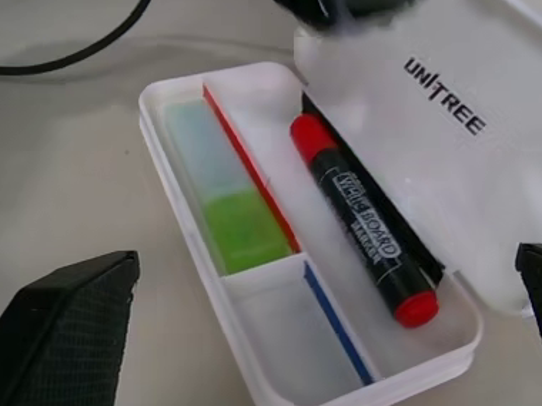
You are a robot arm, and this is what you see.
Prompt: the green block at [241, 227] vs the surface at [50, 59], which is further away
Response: the surface at [50, 59]

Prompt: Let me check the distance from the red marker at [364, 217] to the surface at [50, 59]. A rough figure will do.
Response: around 214 mm

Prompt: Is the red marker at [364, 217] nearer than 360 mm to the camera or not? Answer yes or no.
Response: yes

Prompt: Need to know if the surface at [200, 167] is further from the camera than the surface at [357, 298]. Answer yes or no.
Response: yes

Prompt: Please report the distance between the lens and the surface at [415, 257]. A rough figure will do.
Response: around 205 mm

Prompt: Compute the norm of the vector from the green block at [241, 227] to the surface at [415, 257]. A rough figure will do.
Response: around 66 mm

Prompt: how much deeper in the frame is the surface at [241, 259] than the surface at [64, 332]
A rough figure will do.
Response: around 132 mm

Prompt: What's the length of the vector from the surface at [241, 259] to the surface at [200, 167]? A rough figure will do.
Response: around 55 mm

